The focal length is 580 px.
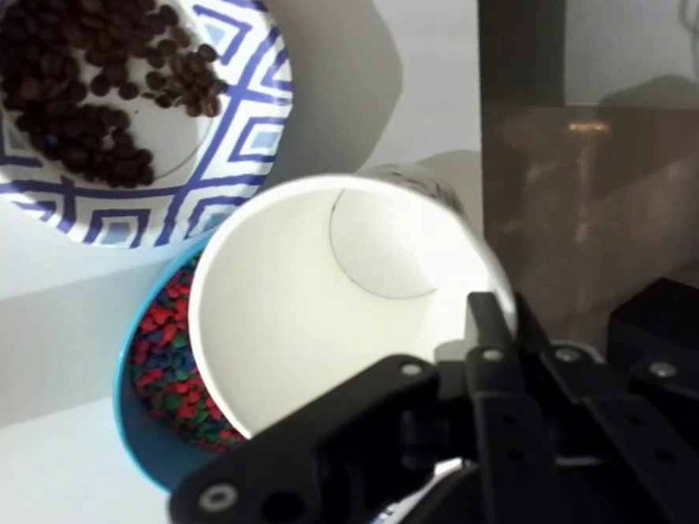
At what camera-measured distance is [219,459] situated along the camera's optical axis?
0.094 meters

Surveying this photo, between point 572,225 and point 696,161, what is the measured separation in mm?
856

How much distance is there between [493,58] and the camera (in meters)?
0.653

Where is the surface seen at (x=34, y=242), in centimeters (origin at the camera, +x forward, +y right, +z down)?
(29.4, -15.4, -0.9)

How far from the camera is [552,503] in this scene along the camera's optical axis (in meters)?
0.073

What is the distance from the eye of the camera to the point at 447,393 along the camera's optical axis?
121mm

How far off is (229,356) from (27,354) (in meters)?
0.187

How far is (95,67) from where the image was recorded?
0.285 m

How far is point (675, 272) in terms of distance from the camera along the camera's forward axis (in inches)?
107.10

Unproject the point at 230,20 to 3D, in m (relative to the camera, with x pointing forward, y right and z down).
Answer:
(0.296, -0.059, -0.121)

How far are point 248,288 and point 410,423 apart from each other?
0.276 ft

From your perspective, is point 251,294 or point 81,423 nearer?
point 251,294

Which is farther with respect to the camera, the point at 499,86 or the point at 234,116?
the point at 499,86

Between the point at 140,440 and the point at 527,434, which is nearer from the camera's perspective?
the point at 527,434

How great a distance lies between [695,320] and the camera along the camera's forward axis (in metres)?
2.421

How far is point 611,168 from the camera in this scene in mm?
2128

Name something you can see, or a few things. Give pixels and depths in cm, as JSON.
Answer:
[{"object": "blue bowl", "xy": [146, 458], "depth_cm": 29.8}, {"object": "paper cup", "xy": [307, 309], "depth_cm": 21.5}]

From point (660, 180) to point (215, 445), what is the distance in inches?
98.33
